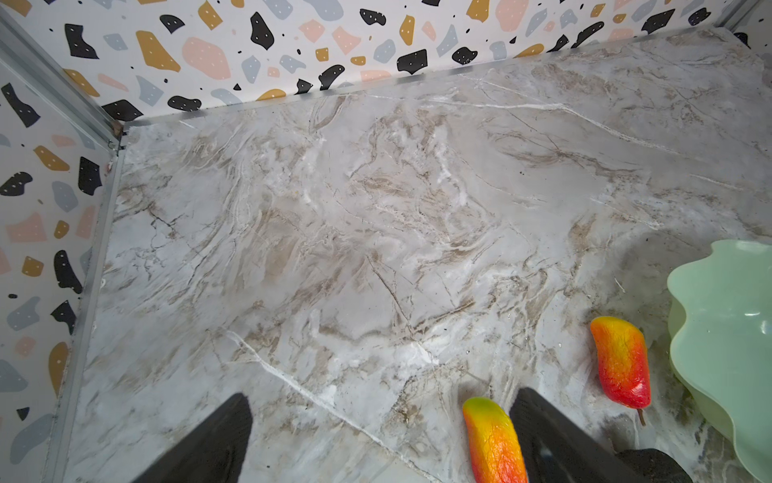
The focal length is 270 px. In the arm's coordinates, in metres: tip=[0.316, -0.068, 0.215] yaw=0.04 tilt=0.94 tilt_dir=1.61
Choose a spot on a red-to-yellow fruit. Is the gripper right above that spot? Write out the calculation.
Red-to-yellow fruit: pixel (620, 344)
Going straight down, the gripper lands at: (380, 402)
Offset right in the picture: about 0.237 m
Offset up in the picture: about 0.045 m
Picture right, in the arm's axes = (cos(yaw), sin(yaw)) = (cos(0.04), sin(0.04)) = (0.999, 0.040)
Picture up, in the arm's axes = (-sin(yaw), cos(yaw)) = (-0.040, 0.999)
Move = offset right * picture right + offset up * picture up = 0.237 * (0.999, 0.040) + 0.045 * (-0.040, 0.999) = (0.235, 0.054) m
New position = tip + move = (0.316, -0.068) + (0.235, 0.054) = (0.551, -0.014) m
Distance to move = sqrt(0.235^2 + 0.054^2) = 0.241 m
Lined up (within 0.02 m)? 0.241 >= 0.02, so no
